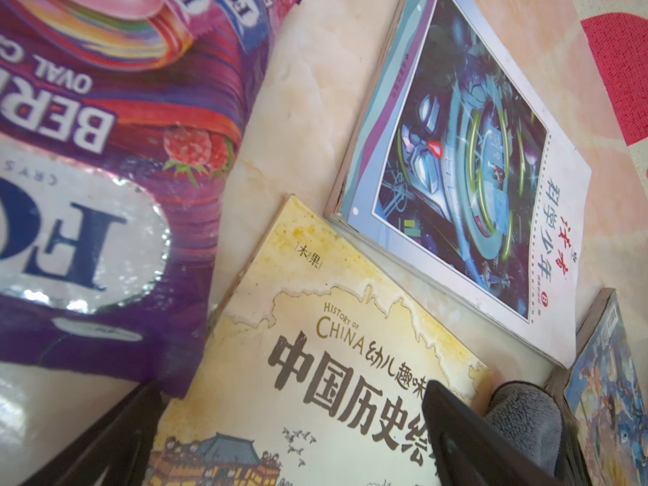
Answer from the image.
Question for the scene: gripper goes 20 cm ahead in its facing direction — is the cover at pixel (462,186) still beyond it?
No.
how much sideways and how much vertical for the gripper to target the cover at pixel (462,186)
11.2 cm right, 3.6 cm up.
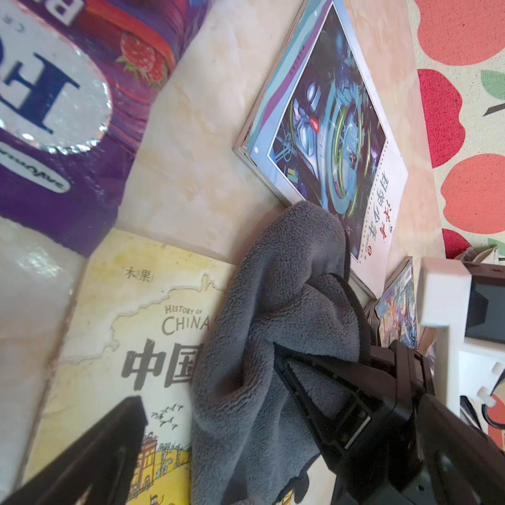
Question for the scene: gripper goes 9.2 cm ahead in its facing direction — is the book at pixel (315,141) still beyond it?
Yes.
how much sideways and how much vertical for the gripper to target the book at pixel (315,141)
3.0 cm right, 5.5 cm up.
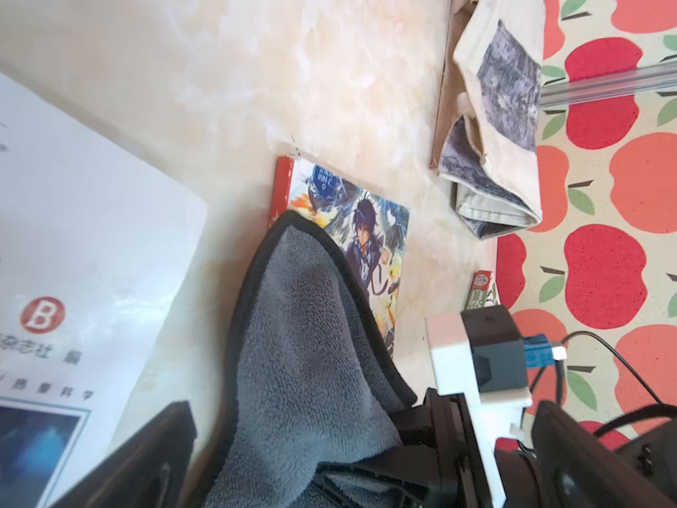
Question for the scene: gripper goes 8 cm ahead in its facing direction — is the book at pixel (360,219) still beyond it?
Yes.
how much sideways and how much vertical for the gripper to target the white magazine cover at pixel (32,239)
10.6 cm left, 3.1 cm up.
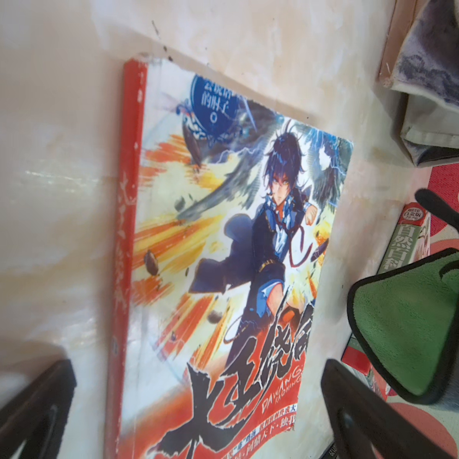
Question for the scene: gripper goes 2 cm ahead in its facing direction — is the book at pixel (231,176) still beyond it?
Yes.
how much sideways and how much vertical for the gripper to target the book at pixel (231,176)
1.5 cm right, 5.5 cm up.
